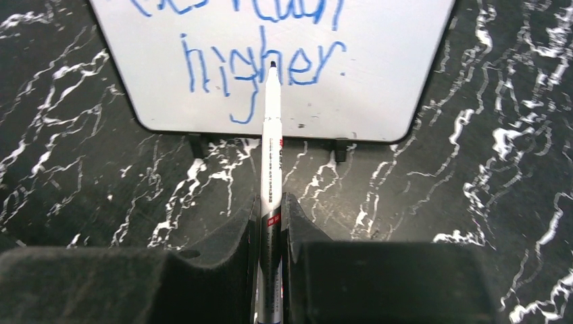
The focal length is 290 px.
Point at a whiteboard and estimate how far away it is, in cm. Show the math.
Position in the image: (196, 47)
Edge pixels: (119, 70), (429, 70)
Size in pixels = 429 − 119 = 310 px
Physical size ≈ 28.7 cm
Distance = focal length × physical size ÷ size in pixels = 290 × 28.7 ÷ 310 = 26.8 cm
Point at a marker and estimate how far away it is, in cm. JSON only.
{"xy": [269, 190], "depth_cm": 13.5}
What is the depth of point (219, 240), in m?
0.087
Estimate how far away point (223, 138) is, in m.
0.351
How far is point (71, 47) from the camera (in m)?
0.376
